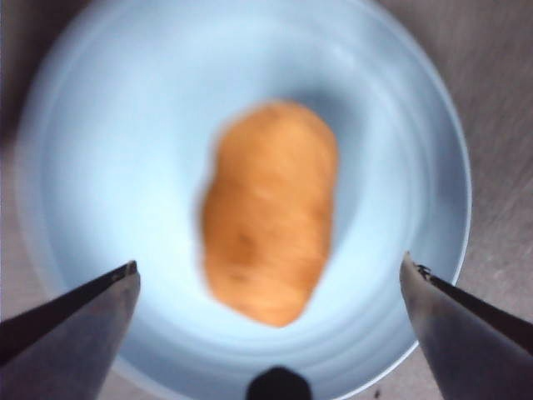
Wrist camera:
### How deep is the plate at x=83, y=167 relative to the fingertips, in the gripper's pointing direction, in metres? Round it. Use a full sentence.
Projected onto the approach axis, the distance from the fingertips to the plate at x=83, y=167 comes to 0.07 metres.

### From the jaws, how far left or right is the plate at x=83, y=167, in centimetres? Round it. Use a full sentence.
I need to move sideways to line up with the plate at x=83, y=167, and the move is 9 centimetres to the left.

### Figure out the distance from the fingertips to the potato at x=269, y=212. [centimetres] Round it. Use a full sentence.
Measured from the fingertips, the potato at x=269, y=212 is 2 centimetres away.

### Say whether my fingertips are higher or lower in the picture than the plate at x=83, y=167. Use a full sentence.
The fingertips are lower in the picture.

